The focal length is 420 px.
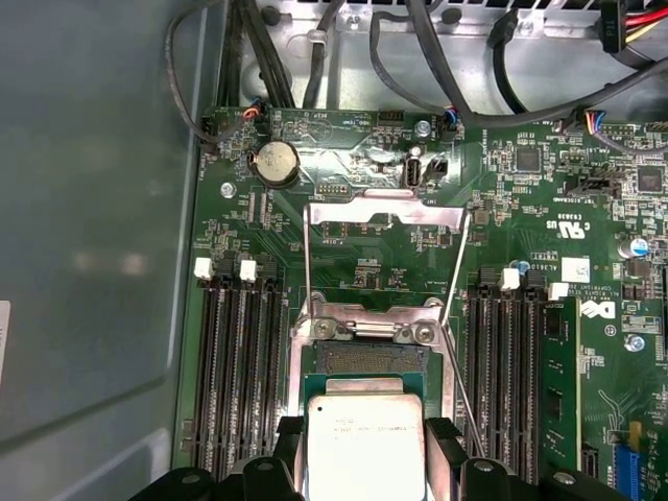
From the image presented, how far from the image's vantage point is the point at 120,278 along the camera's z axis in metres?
0.147

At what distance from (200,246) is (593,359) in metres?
0.193

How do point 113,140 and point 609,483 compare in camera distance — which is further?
point 609,483

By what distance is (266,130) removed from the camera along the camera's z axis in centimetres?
20.4

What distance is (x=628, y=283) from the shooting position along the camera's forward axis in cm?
19.2

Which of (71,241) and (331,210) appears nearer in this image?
(71,241)

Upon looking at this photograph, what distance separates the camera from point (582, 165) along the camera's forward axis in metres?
0.200

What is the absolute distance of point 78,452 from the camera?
128mm

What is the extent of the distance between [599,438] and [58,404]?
0.215 meters

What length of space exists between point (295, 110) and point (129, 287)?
0.116m

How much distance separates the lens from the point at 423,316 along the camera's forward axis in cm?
18.7

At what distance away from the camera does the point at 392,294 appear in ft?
0.643

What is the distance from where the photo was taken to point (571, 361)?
0.161 metres

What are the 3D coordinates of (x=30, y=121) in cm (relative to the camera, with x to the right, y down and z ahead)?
(-7.5, -3.4, 10.2)

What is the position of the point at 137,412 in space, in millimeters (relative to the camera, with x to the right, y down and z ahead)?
(-77, 62, 163)

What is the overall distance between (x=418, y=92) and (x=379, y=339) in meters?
0.133

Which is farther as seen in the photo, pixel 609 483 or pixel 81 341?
pixel 609 483
